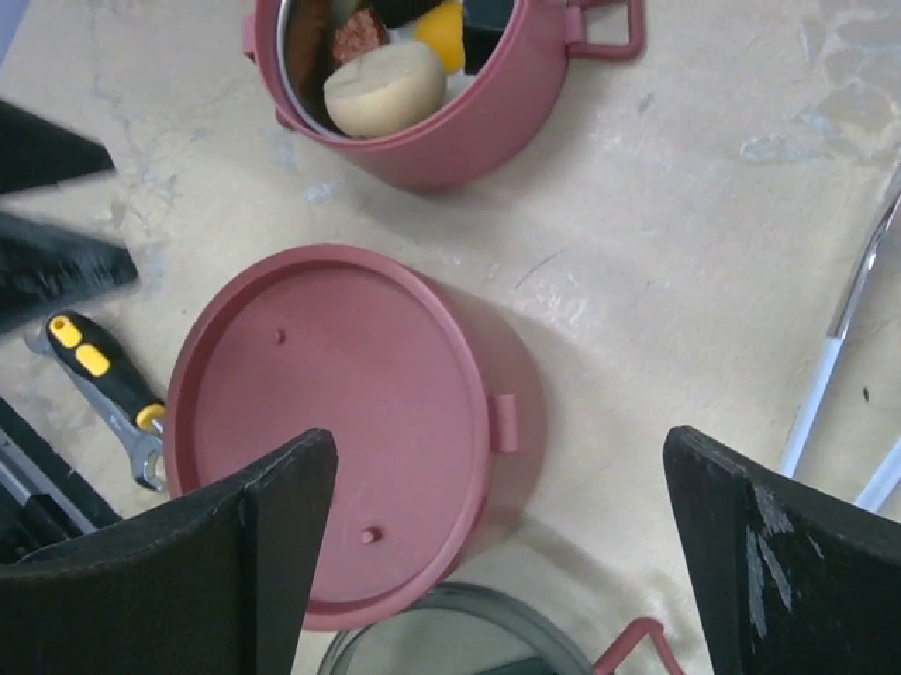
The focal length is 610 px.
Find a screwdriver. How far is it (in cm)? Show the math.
Pixel: (87, 350)
Edges: (96, 387), (126, 353)
Size in the image = sqrt((126 - 96)**2 + (387 - 353)**2) = 45 px
Physical size ~ 2.7 cm
Distance = focal length * physical size / size in the image = 610 * 2.7 / 45 = 36.6 cm
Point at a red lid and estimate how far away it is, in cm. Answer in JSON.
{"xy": [324, 348], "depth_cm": 24.4}
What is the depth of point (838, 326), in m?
0.25
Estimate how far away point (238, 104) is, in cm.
38.5
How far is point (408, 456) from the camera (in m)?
0.23
